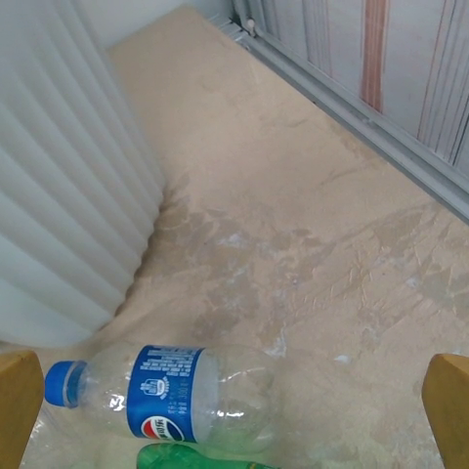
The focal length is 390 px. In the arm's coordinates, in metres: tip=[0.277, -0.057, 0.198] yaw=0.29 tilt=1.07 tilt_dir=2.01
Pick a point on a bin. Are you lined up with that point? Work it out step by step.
Bin: pixel (37, 176)
Where the gripper would land if it went straight down: (309, 442)
Error right in the picture ≈ -0.118 m
Error up in the picture ≈ 0.116 m
Picture right, in the arm's axes = (cos(yaw), sin(yaw)) = (cos(0.29), sin(0.29)) = (0.958, 0.286)
Picture up, in the arm's axes = (-sin(yaw), cos(yaw)) = (-0.286, 0.958)
Move = error right · picture right + error up · picture up = -0.118 · (0.958, 0.286) + 0.116 · (-0.286, 0.958) = (-0.146, 0.077) m
Goal = tip + move = (0.277, -0.057) + (-0.146, 0.077) = (0.131, 0.020) m
Length of the move = √((-0.146)² + 0.077²) = 0.165 m
Lined up (within 0.02 m)? 0.165 ≥ 0.02, so no
